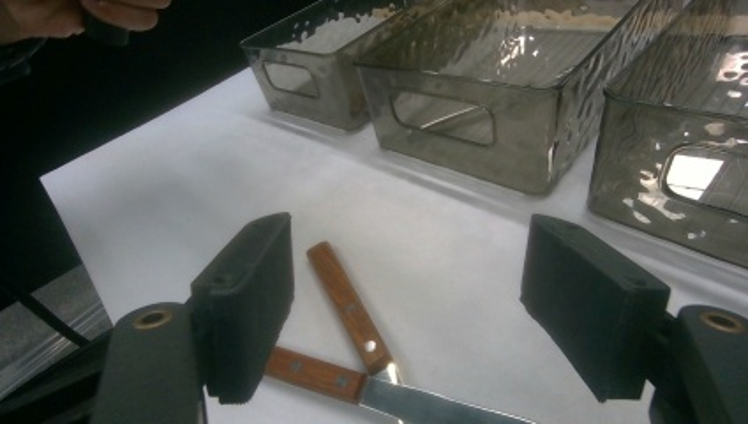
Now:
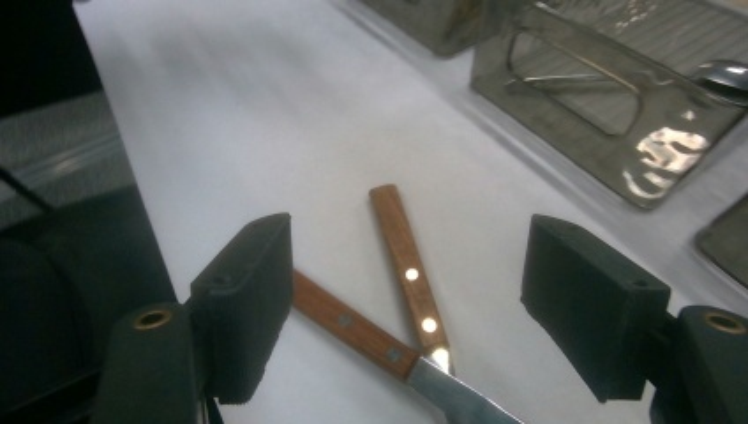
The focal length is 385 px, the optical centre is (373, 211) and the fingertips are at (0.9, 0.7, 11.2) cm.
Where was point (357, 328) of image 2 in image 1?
[307, 368]
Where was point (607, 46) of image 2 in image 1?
[470, 83]
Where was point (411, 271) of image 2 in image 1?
[350, 306]
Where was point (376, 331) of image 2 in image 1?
[324, 365]
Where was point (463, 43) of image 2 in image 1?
[367, 115]
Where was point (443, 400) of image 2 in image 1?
[394, 408]
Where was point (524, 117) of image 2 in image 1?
[428, 156]
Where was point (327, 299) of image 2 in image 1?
[281, 353]
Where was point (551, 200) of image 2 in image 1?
[464, 212]
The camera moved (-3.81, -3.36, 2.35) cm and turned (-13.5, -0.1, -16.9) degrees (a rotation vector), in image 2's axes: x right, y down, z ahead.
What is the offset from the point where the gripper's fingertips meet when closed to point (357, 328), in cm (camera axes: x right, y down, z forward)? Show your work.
Match in image 1: (307, 368)
Lens distortion: small
Without the rotation = (307, 368) rotated by (13.5, 0.1, 16.9) degrees = (284, 247)
Parallax in y = 247 - 328 = -81 px
Pixels from centre = 247 - 211 = 36 px
Depth = (focal length · move down - pixels from centre · move ahead) / parallax = (385 · (-3.36) - 36 · 2.35) / (-81) = (-1293.6 - 84.6) / (-81) = -1378.2 / (-81) = 17.0 cm
Right of the camera = (x - centre x) · depth / focal length = (357 - 373) · 17.0 / 385 = -0.7 cm
Down from the camera = (y - centre y) · depth / focal length = (328 - 211) · 17.0 / 385 = 5.2 cm
Offset = (right, down, depth) - fingertips = (-0.7, 5.2, 17.0) - (0.9, 0.7, 11.2) = (-1.6, 4.5, 5.8) cm
Between the fingers? no
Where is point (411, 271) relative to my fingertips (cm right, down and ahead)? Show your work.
Match in image 1: (350, 306)
Lens distortion: small
Without the rotation = (350, 306) rotated by (13.5, 0.1, 16.9) degrees = (338, 204)
Parallax in x = 338 - 411 = -73 px
Pixels from centre = 338 - 373 = -35 px
Depth = (focal length · move right - pixels from centre · move ahead) / parallax = (385 · (-3.81) - (-35) · 2.35) / (-73) = (-1466.85 - (-82.25)) / (-73) = -1384.6 / (-73) = 19.0 cm
Right of the camera = (x - centre x) · depth / focal length = (411 - 373) · 19.0 / 385 = 1.9 cm
Down from the camera = (y - centre y) · depth / focal length = (271 - 211) · 19.0 / 385 = 3.0 cm
Offset = (right, down, depth) - fingertips = (1.9, 3.0, 19.0) - (0.9, 0.7, 11.2) = (1.0, 2.3, 7.8) cm
Between the fingers? no
